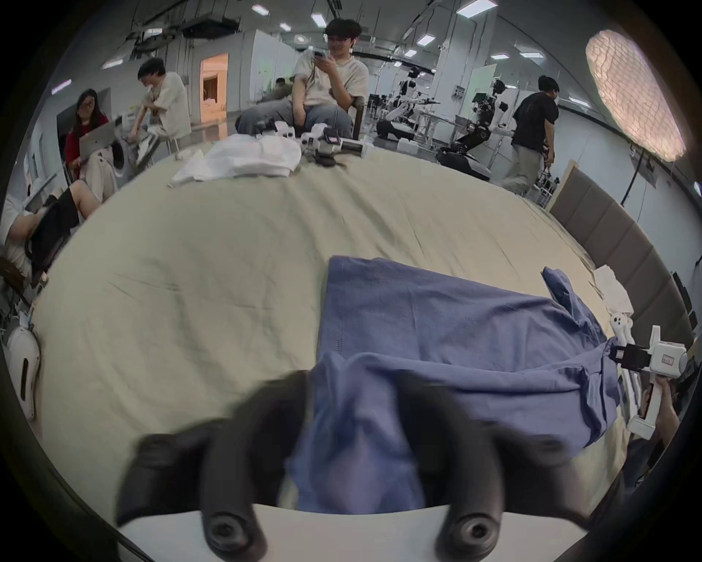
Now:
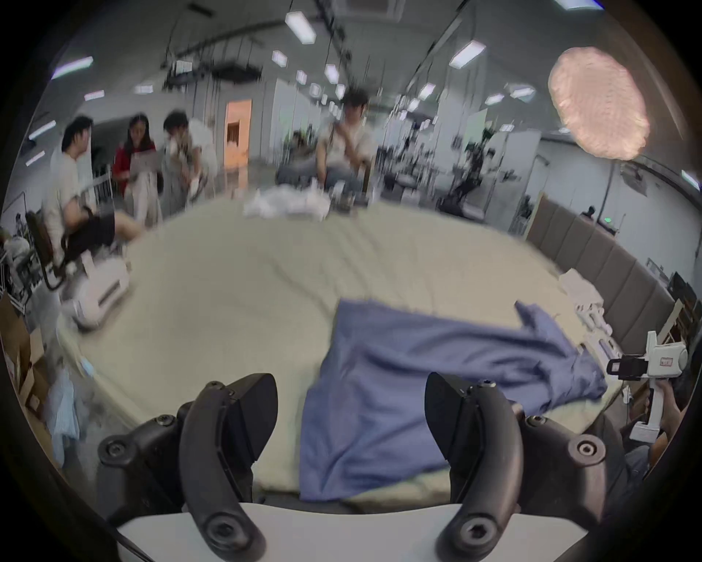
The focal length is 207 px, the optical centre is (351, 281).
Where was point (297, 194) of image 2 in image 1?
[252, 142]
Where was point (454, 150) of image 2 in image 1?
[455, 101]
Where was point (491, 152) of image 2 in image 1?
[504, 106]
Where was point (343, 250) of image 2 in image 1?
[313, 240]
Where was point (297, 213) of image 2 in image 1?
[249, 166]
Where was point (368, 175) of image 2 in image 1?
[359, 119]
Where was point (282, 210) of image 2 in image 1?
[226, 167]
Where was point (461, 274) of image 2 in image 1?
[515, 282]
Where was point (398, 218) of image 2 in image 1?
[406, 171]
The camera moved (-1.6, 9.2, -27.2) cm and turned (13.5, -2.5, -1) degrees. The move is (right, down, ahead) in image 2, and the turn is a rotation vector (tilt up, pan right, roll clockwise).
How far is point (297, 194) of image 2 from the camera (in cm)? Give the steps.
Same point in image 1: (252, 142)
Lens distortion: too large to triangulate
Depth ≈ 76.2 cm
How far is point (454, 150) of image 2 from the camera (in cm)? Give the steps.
Same point in image 1: (455, 101)
Lens distortion: too large to triangulate
Depth ≈ 457.7 cm
